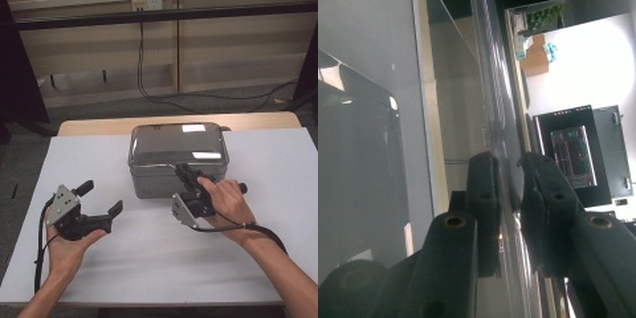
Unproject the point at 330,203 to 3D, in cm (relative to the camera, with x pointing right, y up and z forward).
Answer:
(-9.9, -3.0, 19.6)

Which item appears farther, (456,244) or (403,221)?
(403,221)

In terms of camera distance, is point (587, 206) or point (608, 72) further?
point (608, 72)

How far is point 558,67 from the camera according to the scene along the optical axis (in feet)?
12.667

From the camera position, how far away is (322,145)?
0.199 meters

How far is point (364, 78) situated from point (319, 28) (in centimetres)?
5.5

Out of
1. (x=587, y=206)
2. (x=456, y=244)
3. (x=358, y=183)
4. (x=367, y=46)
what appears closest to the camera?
(x=456, y=244)

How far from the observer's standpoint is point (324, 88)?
0.684ft

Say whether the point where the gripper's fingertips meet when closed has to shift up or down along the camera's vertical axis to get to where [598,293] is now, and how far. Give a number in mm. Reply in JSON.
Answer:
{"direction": "down", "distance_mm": 20}

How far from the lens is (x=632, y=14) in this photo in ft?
12.268

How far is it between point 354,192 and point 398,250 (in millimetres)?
76

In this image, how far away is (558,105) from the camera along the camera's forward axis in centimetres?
384.4

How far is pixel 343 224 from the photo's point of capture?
205mm

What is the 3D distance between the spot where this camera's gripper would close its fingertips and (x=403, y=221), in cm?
19.7

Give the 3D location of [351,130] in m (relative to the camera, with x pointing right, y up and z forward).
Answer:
(-0.099, 0.023, 0.231)

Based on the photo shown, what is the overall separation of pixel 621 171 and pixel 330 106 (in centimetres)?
398.1

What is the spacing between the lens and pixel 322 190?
192mm

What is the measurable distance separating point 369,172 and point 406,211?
0.216 ft

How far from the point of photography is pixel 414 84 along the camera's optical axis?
14.18 inches

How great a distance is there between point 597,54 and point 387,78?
13.465ft

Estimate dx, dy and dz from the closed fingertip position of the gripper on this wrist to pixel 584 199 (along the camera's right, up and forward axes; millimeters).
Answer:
(619, -229, 1551)

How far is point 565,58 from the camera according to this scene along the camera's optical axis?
3854mm

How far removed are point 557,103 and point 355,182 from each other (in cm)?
388.1

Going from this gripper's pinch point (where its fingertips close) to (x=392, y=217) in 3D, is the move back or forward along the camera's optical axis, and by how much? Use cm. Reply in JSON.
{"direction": "forward", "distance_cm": 15.4}

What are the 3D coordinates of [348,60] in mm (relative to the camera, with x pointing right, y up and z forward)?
(-107, 83, 242)

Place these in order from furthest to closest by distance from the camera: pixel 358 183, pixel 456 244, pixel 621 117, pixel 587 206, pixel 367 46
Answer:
pixel 621 117 > pixel 587 206 > pixel 367 46 > pixel 358 183 > pixel 456 244

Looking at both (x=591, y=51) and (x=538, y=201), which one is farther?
(x=591, y=51)
